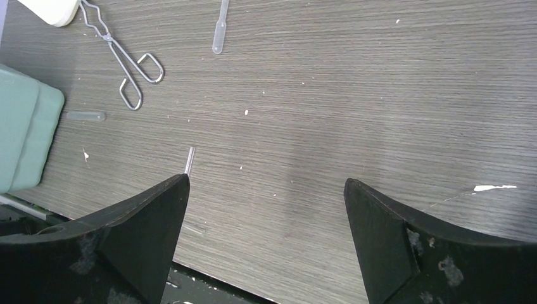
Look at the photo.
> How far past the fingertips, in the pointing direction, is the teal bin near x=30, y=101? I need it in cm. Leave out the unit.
22.5
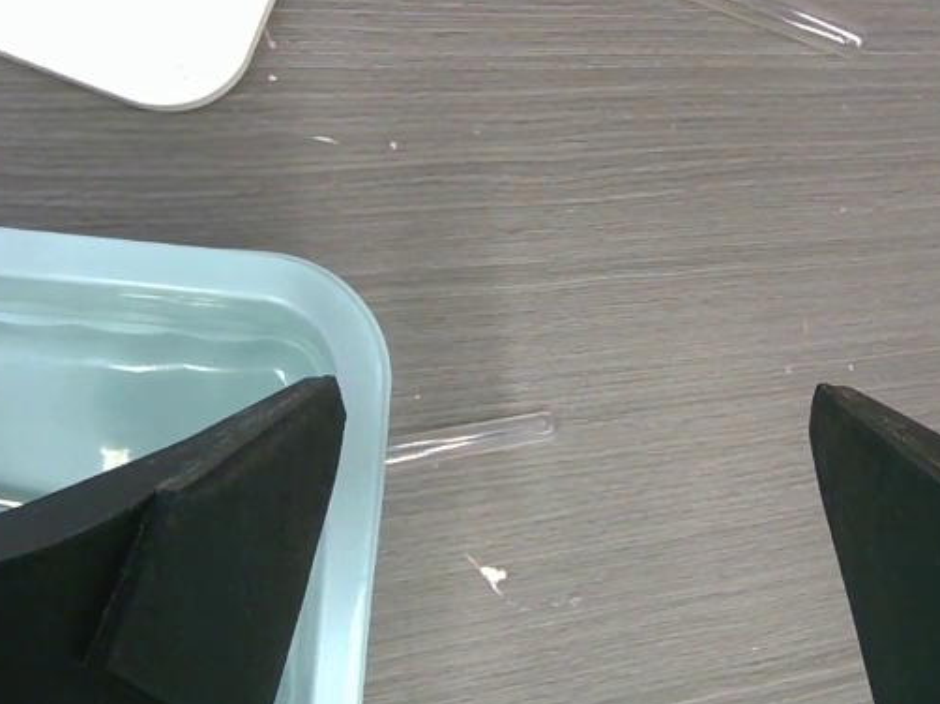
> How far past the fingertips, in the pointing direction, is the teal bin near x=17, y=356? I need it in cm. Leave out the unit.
9.2
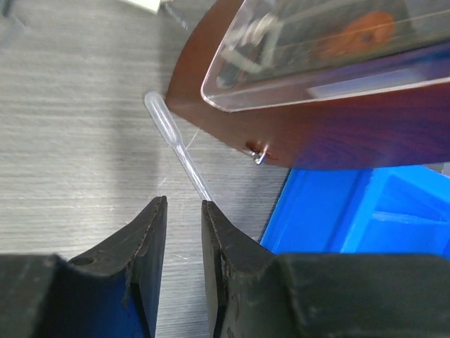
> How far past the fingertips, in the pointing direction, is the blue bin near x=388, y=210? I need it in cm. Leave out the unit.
6.1
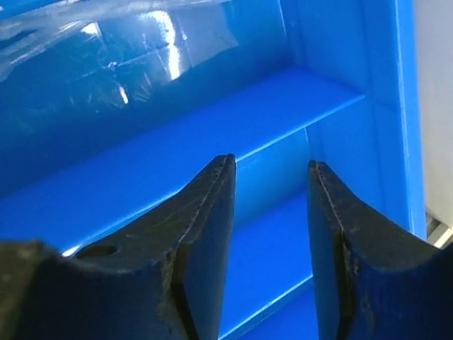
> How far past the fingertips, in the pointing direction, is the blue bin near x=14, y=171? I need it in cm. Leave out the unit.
2.2
